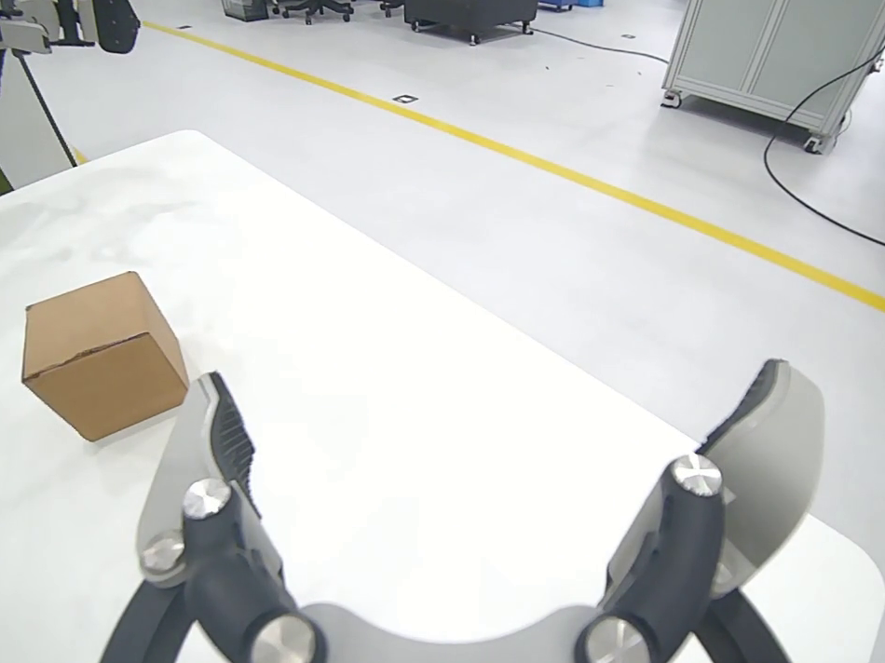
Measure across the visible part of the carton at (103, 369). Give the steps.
Real size ≈ 11.3 cm
Endpoints: (71, 291), (127, 427)
Apparent size = √((127 − 71)² + (427 − 291)²) = 147 px
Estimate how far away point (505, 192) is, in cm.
182.0
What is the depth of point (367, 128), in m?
2.112
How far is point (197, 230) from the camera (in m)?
0.513
